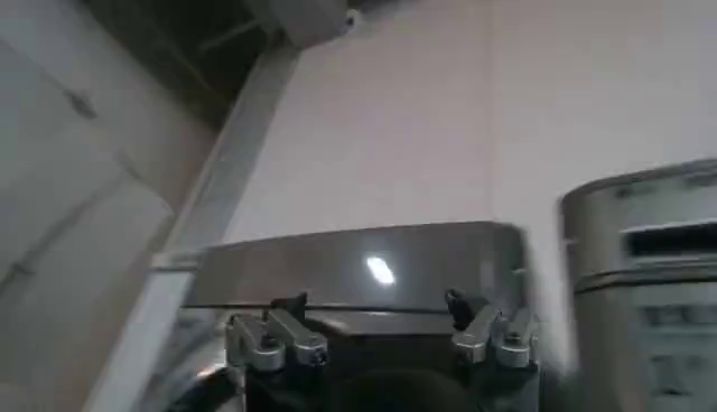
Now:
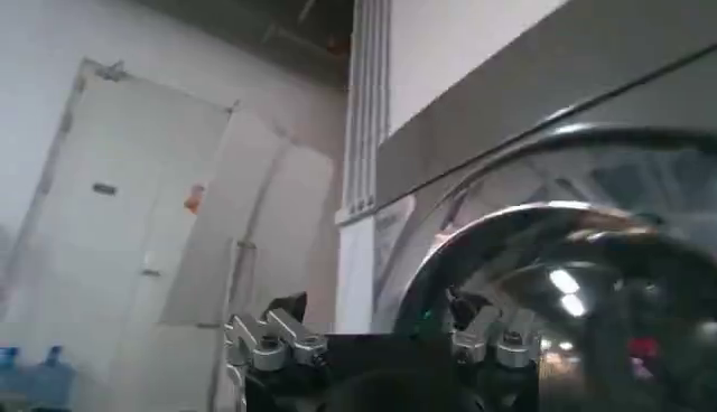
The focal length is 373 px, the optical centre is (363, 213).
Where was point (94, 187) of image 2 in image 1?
out of view
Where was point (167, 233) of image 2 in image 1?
out of view
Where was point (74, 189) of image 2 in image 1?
out of view
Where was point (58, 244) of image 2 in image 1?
out of view
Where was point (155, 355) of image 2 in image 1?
out of view
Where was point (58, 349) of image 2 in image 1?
out of view
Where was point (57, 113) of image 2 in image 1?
out of view
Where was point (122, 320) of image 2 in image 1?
out of view
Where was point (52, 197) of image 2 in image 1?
out of view
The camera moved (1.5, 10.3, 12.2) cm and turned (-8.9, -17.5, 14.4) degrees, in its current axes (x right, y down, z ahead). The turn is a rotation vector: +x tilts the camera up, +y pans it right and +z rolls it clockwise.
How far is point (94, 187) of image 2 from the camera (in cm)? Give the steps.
Same point in image 1: out of view, so can't triangulate
Depth: about 338.7 cm
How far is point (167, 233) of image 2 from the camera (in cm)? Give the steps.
Same point in image 1: out of view, so can't triangulate
Depth: about 366.5 cm
